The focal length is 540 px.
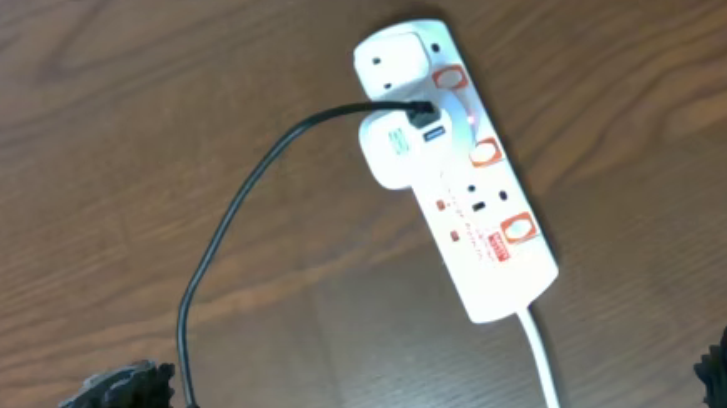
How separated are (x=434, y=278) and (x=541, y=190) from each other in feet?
0.32

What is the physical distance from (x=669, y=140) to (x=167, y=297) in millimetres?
380

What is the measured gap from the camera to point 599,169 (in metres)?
0.35

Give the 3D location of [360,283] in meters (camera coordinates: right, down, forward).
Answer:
(-0.001, 0.057, 0.392)

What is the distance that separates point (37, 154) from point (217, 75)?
168 millimetres

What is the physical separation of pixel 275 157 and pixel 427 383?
0.20 meters

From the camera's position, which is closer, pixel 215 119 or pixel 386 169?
pixel 386 169

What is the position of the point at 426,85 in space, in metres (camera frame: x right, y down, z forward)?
(0.042, -0.078, 0.355)

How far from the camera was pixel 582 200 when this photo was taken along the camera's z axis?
353mm

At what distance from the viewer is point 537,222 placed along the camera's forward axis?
0.36m

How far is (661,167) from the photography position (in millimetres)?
340

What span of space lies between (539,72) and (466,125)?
0.274 ft

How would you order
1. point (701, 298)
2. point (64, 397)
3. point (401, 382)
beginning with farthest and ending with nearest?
1. point (64, 397)
2. point (401, 382)
3. point (701, 298)

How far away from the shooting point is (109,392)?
8.3 cm

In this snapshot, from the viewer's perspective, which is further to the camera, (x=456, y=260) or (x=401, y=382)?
(x=401, y=382)

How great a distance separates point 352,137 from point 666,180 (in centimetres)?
21.8

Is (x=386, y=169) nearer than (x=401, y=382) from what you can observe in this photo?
Yes

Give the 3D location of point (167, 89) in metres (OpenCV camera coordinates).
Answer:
(-0.151, -0.090, 0.436)

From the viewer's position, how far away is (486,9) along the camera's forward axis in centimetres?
37.3

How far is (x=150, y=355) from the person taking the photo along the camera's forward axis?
1.421 feet

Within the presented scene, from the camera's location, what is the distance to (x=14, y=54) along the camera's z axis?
1.555 feet

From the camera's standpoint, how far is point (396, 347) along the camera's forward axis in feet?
1.26

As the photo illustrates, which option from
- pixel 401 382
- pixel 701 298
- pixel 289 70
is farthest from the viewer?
pixel 289 70
